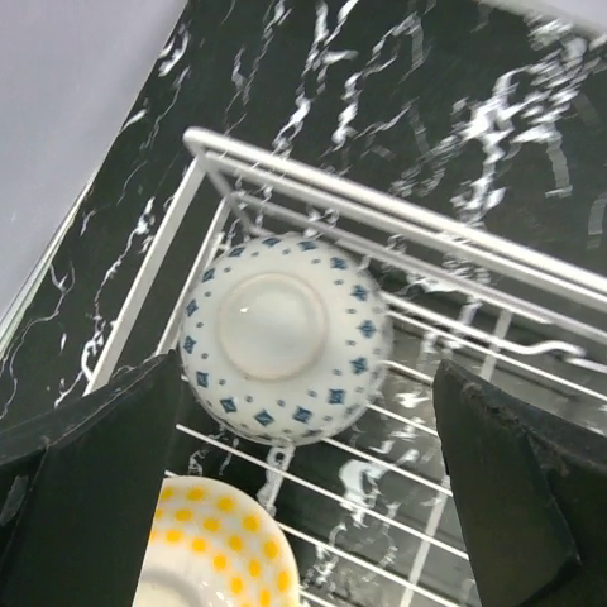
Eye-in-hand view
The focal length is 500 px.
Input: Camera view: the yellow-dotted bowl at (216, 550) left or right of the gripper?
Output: Left, judging by the image.
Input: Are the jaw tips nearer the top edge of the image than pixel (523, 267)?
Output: No.
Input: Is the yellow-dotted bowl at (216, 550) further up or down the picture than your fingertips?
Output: The yellow-dotted bowl at (216, 550) is further down in the picture.
